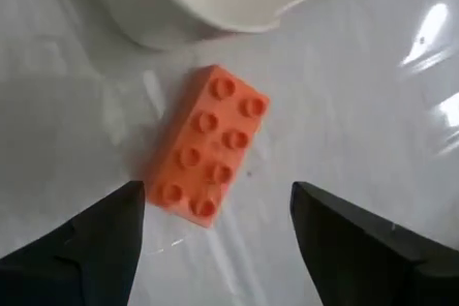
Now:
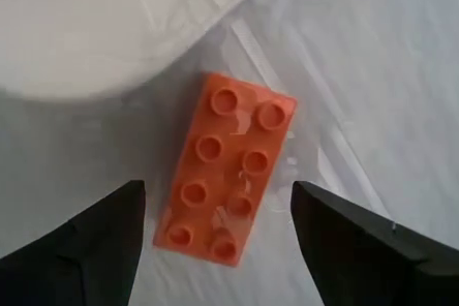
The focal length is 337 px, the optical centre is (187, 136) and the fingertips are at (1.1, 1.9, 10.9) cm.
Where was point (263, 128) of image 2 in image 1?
[248, 115]
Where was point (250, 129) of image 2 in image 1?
[239, 114]
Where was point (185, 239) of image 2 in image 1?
[177, 196]
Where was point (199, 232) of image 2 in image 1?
[188, 191]
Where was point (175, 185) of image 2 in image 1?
[175, 149]
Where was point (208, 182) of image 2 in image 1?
[203, 148]
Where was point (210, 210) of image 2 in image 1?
[200, 172]
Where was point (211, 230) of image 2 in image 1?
[198, 190]
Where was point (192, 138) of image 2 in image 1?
[197, 112]
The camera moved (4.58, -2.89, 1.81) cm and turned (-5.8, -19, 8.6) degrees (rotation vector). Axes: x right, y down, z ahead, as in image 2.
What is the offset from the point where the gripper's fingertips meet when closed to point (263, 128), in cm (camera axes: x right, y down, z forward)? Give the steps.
In image 1: (248, 115)
Lens distortion: small
Without the rotation = (248, 115) rotated by (5.8, 19, -8.6) degrees = (370, 56)
Disparity in x = 370 − 263 = 107 px
Pixels from centre = 370 − 187 = 183 px
Depth = (focal length × move right − pixels from centre × move ahead) ÷ disparity = (337 × 4.58 − 183 × 1.81) ÷ 107 = (1543.46 − 331.23) ÷ 107 = 1212.23 ÷ 107 = 11.3 cm
Right of the camera = (x − centre x) × depth ÷ focal length = (263 − 187) × 11.3 ÷ 337 = 2.5 cm
Down from the camera = (y − centre y) × depth ÷ focal length = (128 − 136) × 11.3 ÷ 337 = -0.3 cm
Offset = (right, down, depth) − fingertips = (2.5, -0.3, 11.3) − (1.1, 1.9, 10.9) = (1.4, -2.2, 0.4) cm
Between the fingers? no
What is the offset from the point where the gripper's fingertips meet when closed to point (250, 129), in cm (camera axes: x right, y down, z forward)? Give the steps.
In image 1: (239, 114)
Lens distortion: small
Without the rotation = (239, 114) rotated by (5.8, 19, -8.6) degrees = (358, 57)
Disparity in x = 358 − 250 = 108 px
Pixels from centre = 358 − 187 = 171 px
Depth = (focal length × move right − pixels from centre × move ahead) ÷ disparity = (337 × 4.58 − 171 × 1.81) ÷ 108 = (1543.46 − 309.51) ÷ 108 = 1233.95 ÷ 108 = 11.4 cm
Right of the camera = (x − centre x) × depth ÷ focal length = (250 − 187) × 11.4 ÷ 337 = 2.1 cm
Down from the camera = (y − centre y) × depth ÷ focal length = (129 − 136) × 11.4 ÷ 337 = -0.2 cm
Offset = (right, down, depth) − fingertips = (2.1, -0.2, 11.4) − (1.1, 1.9, 10.9) = (1.0, -2.1, 0.5) cm
Between the fingers? maybe
